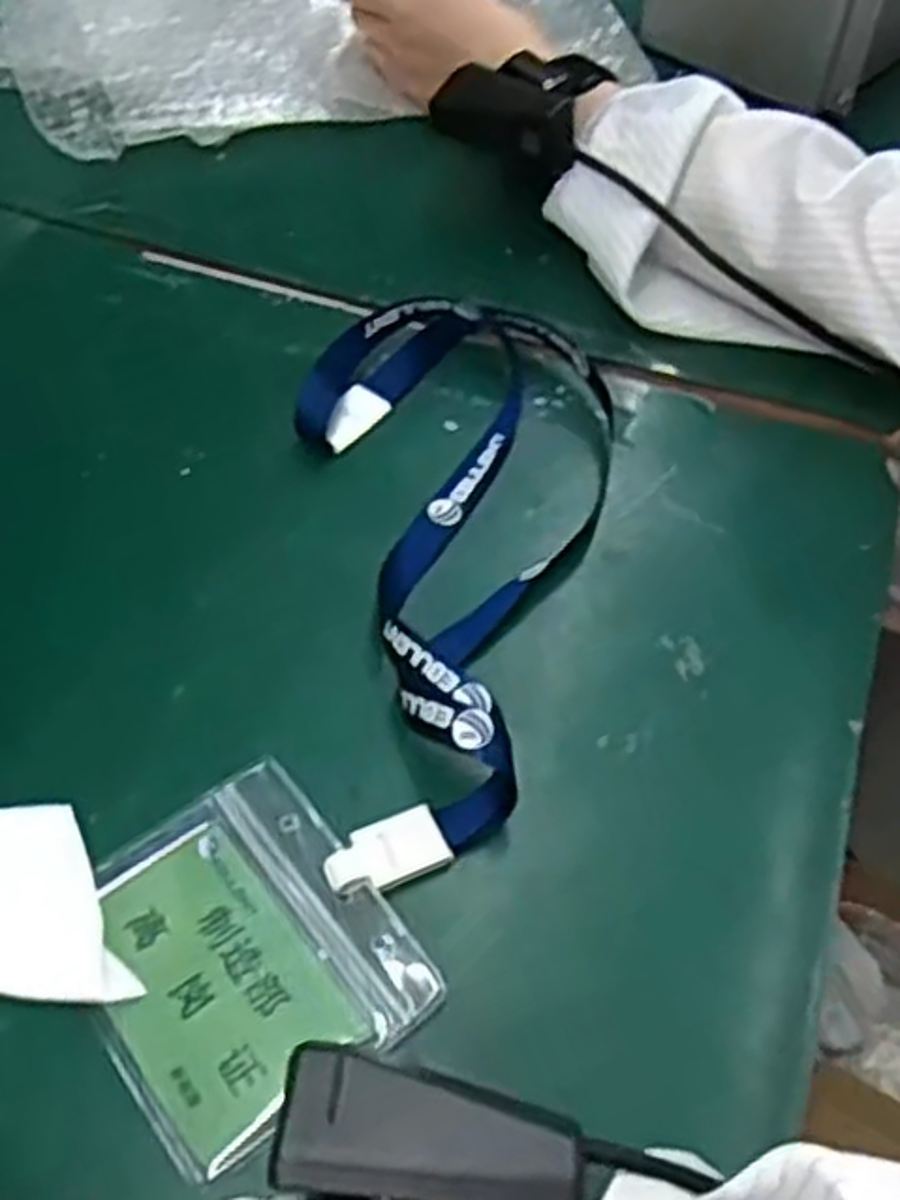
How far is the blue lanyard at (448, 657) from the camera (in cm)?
43.4
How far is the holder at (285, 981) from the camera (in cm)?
35.1
